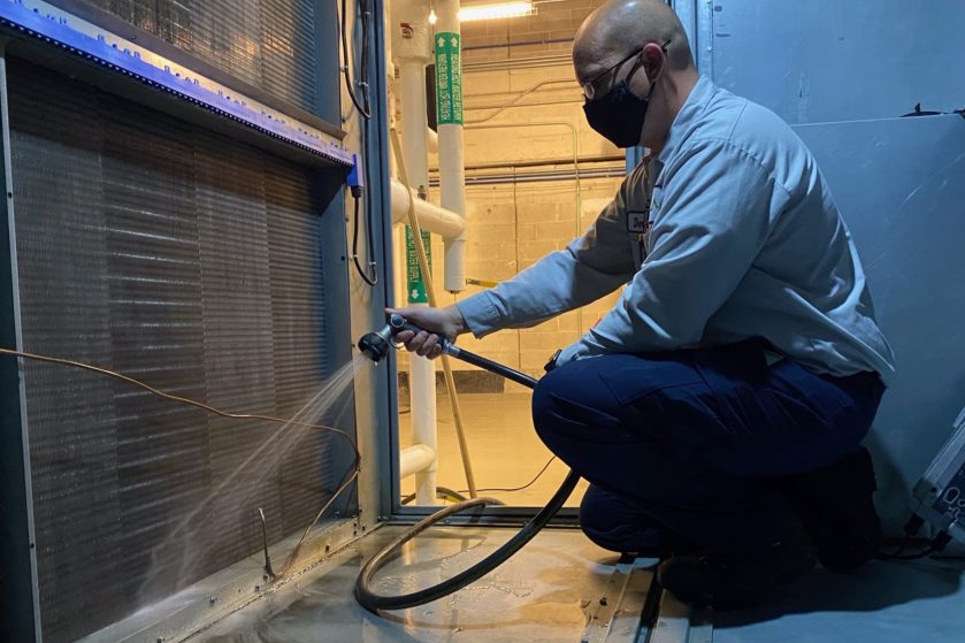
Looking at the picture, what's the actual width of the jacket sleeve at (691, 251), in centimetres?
The jacket sleeve at (691, 251) is roughly 14.5 centimetres across.
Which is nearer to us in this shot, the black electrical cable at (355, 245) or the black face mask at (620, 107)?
In the depth comparison of the black electrical cable at (355, 245) and the black face mask at (620, 107), the closer one is the black face mask.
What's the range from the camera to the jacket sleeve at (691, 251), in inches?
The distance from the camera to the jacket sleeve at (691, 251) is 55.5 inches.
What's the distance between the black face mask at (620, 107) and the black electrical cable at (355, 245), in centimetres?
The distance of the black face mask at (620, 107) from the black electrical cable at (355, 245) is about 70.2 centimetres.
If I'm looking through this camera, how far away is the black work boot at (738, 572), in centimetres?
Looking through the camera, the black work boot at (738, 572) is about 154.9 centimetres away.
